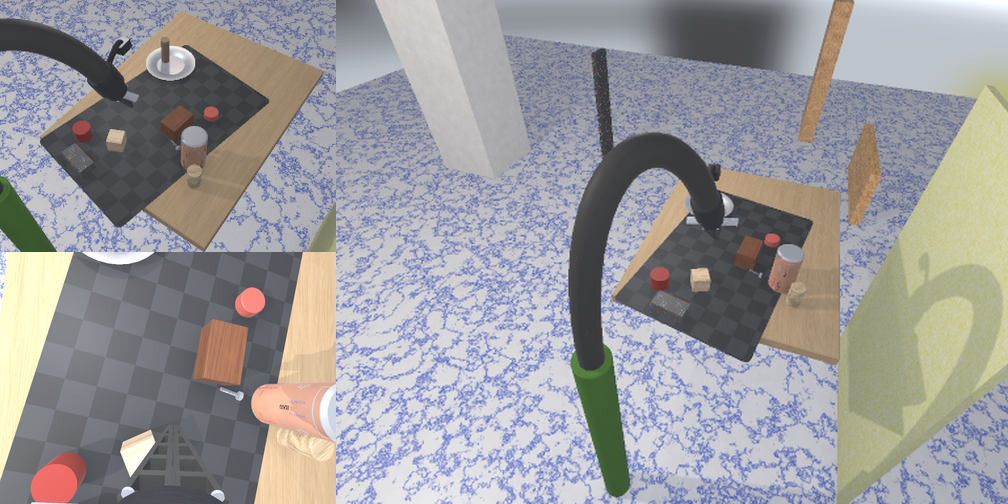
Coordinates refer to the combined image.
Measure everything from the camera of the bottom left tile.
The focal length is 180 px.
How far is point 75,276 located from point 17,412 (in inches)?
8.19

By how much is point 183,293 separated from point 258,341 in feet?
0.488

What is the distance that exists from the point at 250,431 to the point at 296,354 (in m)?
0.160

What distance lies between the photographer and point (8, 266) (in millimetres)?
253

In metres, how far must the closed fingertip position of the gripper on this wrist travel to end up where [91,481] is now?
0.184

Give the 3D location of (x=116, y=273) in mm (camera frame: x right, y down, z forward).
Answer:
(-79, -159, 276)

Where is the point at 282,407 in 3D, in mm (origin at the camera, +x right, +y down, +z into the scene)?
(147, 38, 232)

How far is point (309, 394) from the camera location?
7.96 inches

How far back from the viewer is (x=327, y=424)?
0.182 meters

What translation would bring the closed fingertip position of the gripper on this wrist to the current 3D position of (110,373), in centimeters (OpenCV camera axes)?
(-9.0, -4.9, 11.4)

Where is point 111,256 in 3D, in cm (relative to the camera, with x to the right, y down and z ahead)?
(-8.3, -17.6, 26.3)

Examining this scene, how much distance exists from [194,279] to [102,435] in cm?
28.3

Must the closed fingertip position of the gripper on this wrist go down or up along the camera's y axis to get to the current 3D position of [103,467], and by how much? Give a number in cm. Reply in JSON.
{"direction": "down", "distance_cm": 8.5}

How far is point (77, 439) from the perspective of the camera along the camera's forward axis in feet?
0.836

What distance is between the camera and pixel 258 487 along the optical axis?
0.296 meters

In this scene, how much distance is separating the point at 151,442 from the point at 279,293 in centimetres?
33.2

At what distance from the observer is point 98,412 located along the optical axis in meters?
0.261

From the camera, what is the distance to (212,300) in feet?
0.983

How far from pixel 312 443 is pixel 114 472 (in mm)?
277

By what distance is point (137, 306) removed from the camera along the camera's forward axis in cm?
27.9

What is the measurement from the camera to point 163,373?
280 mm
